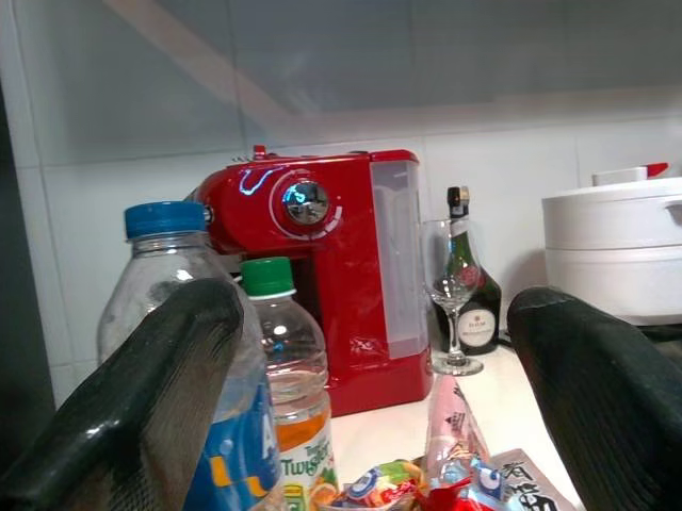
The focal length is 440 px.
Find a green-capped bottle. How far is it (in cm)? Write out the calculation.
Pixel: (282, 362)
Endpoints: (271, 257), (319, 489)
Span in pixels = sqrt((319 - 271)**2 + (489 - 257)**2) = 237 px
Actual span ~ 13.4 cm
Distance = focal length * actual span / span in pixels = 440 * 13.4 / 237 = 24.9 cm
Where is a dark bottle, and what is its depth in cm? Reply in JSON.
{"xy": [468, 286], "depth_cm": 58.8}
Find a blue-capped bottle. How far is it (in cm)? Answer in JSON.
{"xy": [236, 439], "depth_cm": 14.9}
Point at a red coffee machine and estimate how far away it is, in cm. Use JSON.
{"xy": [319, 267], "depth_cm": 46.4}
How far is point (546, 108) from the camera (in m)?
0.786
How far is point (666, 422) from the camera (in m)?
0.056
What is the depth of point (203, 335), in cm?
7.6
